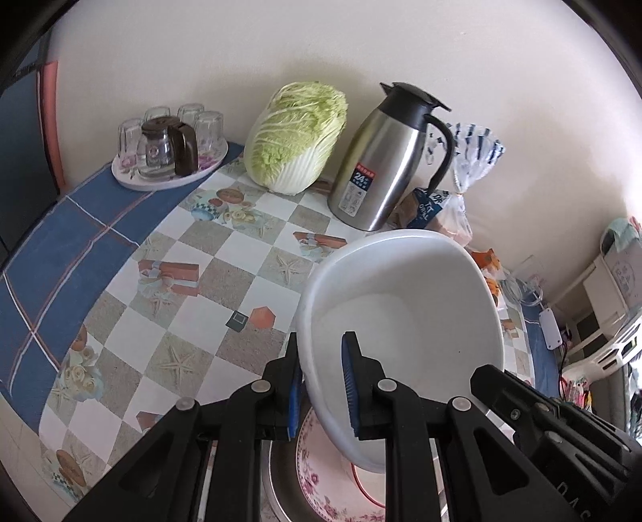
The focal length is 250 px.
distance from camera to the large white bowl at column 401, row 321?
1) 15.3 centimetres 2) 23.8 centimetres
1)
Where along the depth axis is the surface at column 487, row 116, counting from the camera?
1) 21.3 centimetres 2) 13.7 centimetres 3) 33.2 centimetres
3)
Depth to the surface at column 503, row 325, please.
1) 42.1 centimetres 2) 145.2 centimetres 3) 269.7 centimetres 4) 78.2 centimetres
1)
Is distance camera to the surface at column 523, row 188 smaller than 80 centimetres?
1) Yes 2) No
1)
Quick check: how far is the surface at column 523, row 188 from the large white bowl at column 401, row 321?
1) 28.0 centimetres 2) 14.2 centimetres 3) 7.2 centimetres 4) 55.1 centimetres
4)
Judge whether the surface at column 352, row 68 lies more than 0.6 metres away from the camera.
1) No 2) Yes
1)
